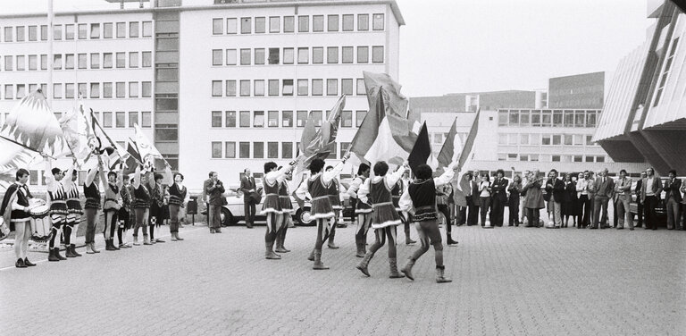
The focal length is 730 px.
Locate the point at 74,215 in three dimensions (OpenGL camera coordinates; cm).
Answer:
(-521, -93, -1408)

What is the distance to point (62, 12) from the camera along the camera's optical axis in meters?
68.4

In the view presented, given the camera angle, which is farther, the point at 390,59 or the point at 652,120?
the point at 390,59

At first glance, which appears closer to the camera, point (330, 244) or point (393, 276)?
point (393, 276)

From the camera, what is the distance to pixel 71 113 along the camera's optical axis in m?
16.5

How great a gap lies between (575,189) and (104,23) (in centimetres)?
5665

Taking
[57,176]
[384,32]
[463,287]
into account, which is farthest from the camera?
[384,32]

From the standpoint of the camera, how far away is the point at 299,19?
6462cm

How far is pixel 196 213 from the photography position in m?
24.6

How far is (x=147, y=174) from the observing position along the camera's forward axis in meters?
17.8

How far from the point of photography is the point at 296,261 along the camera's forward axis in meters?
13.8

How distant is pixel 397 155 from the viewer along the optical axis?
1301 cm

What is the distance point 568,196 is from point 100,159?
14381 mm

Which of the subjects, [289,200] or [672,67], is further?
[672,67]

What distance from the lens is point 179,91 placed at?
68500 mm

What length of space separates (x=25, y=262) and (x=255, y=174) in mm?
54146

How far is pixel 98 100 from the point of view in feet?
230

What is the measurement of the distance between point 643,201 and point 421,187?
43.6 feet

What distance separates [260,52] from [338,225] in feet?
149

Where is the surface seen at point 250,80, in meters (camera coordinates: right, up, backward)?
(-8.50, 8.00, -66.69)

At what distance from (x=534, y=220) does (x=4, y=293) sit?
17.4m

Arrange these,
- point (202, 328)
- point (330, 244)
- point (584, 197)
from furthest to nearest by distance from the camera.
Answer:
point (584, 197) → point (330, 244) → point (202, 328)

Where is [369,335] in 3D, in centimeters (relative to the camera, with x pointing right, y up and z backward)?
(27, -169, -732)
